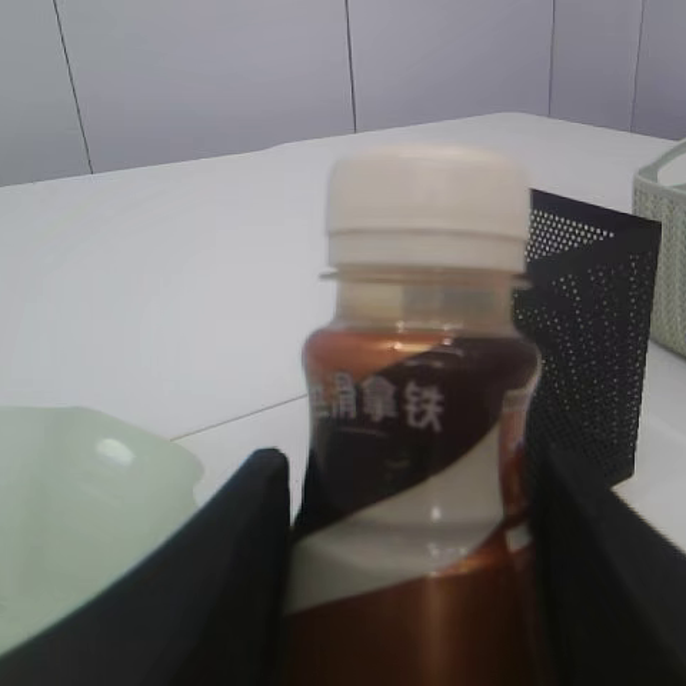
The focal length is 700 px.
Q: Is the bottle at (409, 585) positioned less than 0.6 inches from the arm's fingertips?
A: No
